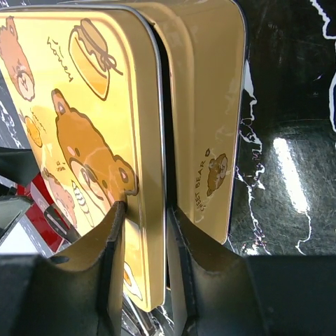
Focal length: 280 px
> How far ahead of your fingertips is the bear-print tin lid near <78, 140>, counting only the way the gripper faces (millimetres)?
35 millimetres.
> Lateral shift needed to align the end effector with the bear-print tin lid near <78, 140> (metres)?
Left 0.040 metres.
